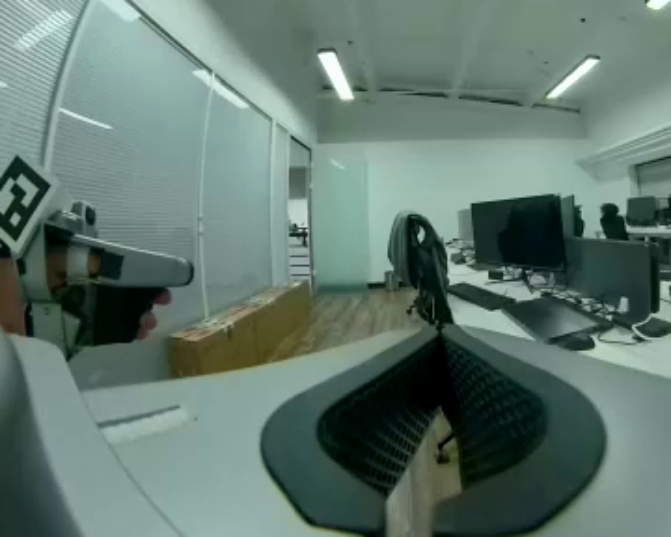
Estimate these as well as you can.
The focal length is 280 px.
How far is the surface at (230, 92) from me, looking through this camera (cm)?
234.8 centimetres

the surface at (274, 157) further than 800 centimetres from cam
No

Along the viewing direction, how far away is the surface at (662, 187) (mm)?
2157 millimetres

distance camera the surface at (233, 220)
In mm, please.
2697 millimetres

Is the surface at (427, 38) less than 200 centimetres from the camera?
No

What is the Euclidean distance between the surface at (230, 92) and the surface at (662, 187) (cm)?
581.4 centimetres

